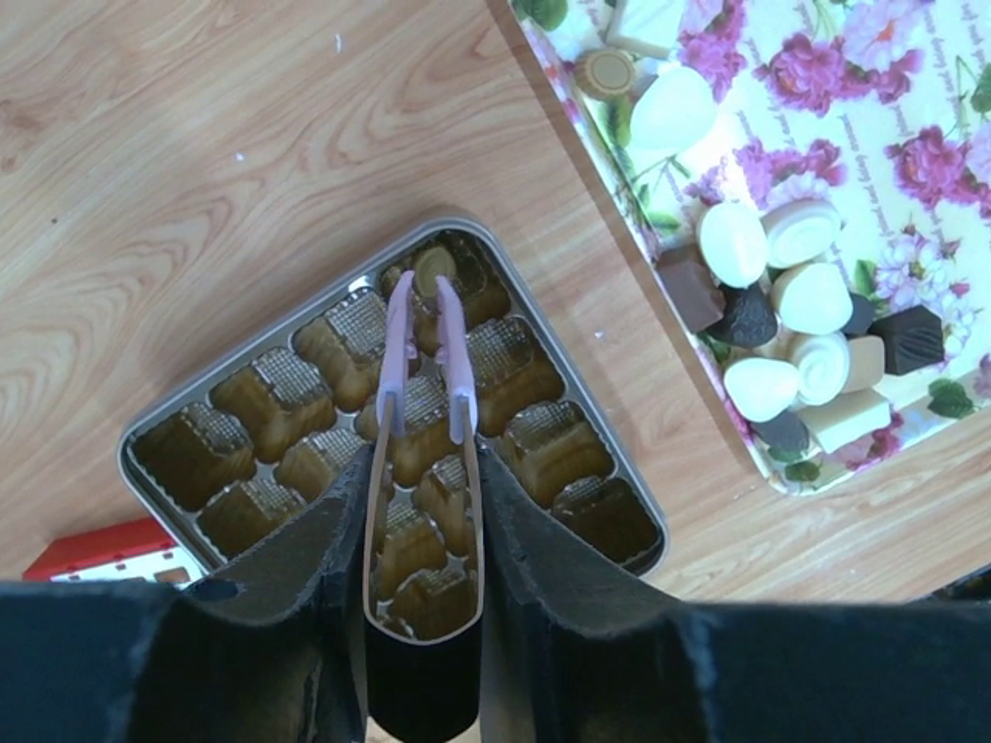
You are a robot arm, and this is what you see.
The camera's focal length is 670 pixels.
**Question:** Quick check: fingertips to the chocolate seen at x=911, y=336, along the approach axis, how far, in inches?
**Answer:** 5 in

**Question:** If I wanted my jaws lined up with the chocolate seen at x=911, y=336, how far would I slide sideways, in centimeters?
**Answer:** right by 22 cm

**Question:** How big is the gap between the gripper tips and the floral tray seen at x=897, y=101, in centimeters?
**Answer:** 28 cm

